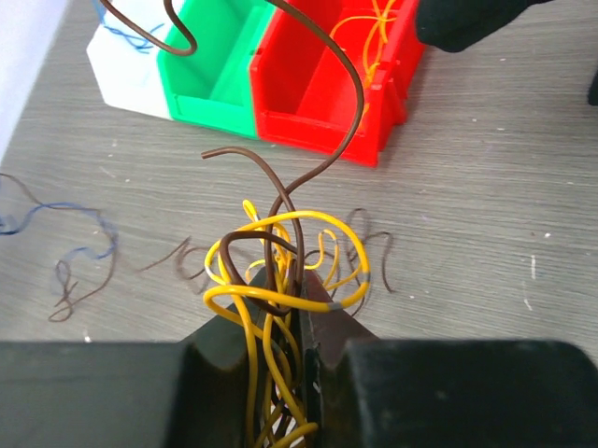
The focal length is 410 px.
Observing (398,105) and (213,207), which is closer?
(398,105)

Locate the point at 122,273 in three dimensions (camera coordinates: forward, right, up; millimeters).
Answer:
(442, -194, -54)

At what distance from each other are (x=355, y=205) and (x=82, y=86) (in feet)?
1.54

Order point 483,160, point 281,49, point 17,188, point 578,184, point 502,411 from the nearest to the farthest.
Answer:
point 502,411
point 578,184
point 483,160
point 281,49
point 17,188

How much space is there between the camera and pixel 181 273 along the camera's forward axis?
0.41 m

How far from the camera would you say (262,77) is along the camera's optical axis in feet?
1.13

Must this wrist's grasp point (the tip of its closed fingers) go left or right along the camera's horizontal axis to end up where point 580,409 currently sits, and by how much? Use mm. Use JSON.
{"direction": "right", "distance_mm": 27}

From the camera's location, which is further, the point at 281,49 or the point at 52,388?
the point at 281,49

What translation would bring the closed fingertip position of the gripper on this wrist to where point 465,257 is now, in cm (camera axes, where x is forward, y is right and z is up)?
(15.3, 13.0, -0.5)

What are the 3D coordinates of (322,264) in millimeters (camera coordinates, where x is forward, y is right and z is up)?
(345, 20, -35)

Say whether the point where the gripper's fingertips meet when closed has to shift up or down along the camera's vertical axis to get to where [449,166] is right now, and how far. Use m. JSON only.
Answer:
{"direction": "up", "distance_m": 0.066}

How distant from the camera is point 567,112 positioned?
0.992ft

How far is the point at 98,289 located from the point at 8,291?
0.17 meters

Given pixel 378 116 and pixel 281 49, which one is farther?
pixel 281 49

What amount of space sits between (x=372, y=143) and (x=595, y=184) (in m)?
0.16

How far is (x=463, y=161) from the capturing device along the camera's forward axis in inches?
12.74

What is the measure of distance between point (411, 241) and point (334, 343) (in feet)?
0.84

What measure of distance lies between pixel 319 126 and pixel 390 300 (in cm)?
15.2

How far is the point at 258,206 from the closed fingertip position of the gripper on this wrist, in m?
0.25

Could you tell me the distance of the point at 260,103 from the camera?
0.35 m

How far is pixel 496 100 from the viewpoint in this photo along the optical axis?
0.33 m

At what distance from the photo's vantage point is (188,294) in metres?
0.40

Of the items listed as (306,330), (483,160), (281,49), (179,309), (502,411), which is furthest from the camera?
(179,309)

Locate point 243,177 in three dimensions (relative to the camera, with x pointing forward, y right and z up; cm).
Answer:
(41.1, -5.6, 4.7)

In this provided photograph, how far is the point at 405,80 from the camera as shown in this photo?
0.33 meters

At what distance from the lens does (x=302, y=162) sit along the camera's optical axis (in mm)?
386

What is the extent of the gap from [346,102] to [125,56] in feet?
0.96
